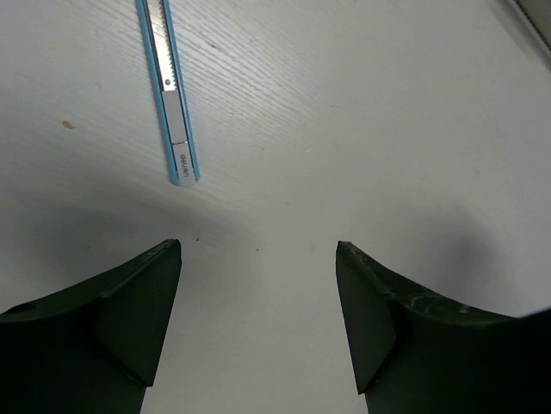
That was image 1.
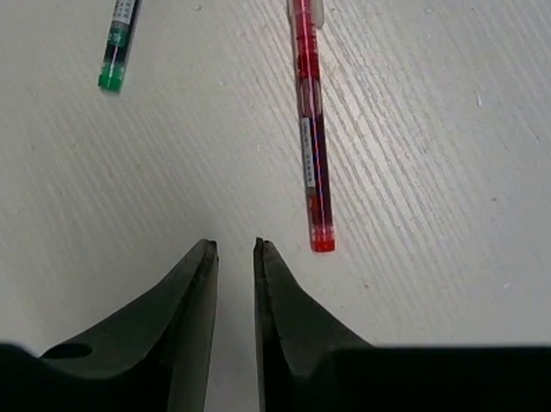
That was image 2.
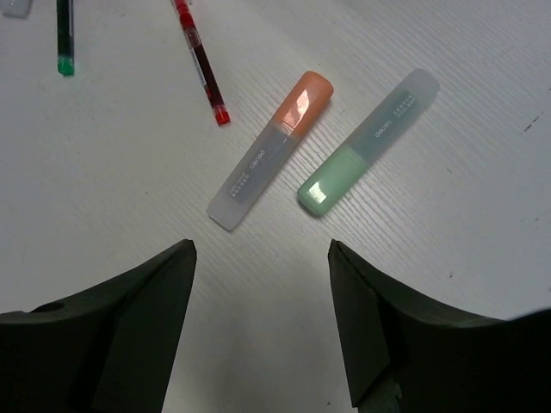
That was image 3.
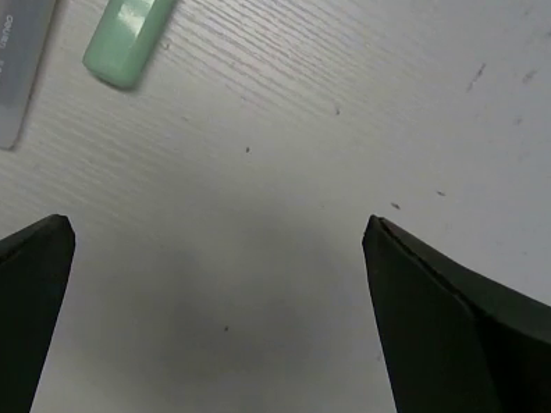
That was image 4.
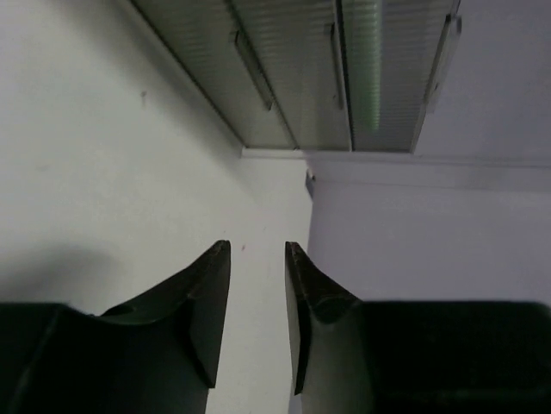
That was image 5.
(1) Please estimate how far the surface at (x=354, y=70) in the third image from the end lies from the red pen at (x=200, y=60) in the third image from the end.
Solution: 10.9 cm
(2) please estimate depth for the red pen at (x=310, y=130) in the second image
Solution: 23.4 cm
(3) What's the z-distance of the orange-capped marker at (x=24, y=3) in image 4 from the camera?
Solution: 21.3 cm
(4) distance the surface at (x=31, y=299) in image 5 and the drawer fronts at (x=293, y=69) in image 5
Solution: 18.0 cm
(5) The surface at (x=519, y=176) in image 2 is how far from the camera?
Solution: 24.1 cm
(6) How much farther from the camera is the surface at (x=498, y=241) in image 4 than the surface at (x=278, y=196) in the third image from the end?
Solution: 3.6 cm
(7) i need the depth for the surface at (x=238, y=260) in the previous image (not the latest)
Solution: 25.7 cm
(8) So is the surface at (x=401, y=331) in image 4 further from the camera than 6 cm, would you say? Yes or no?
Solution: Yes
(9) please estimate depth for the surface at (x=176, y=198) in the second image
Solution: 23.9 cm
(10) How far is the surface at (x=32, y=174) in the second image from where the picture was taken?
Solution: 23.8 cm
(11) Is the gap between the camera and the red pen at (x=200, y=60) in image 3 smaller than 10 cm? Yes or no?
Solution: No
